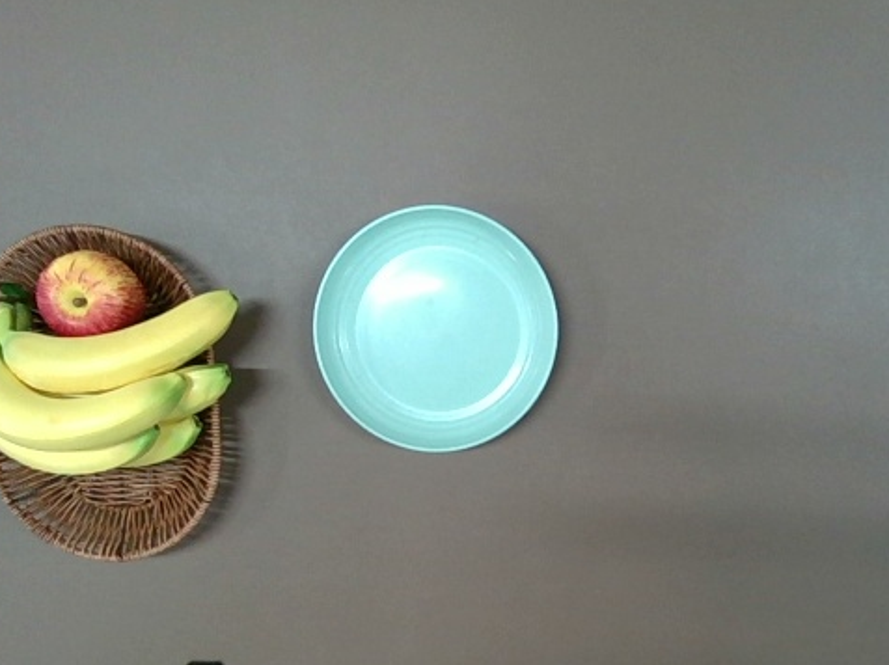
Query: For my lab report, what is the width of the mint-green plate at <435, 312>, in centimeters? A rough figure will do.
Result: 20 centimeters
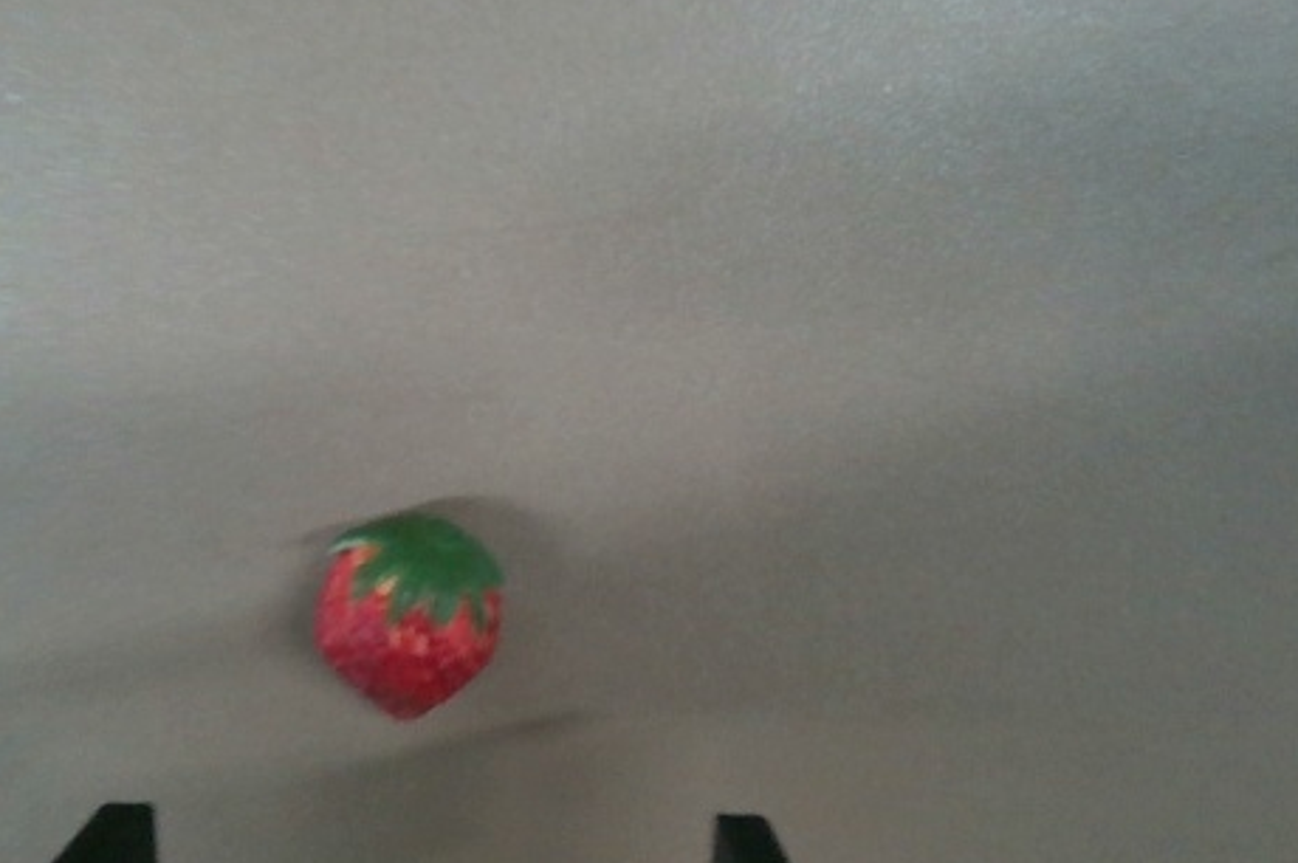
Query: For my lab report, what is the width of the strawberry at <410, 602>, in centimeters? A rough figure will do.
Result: 3 centimeters
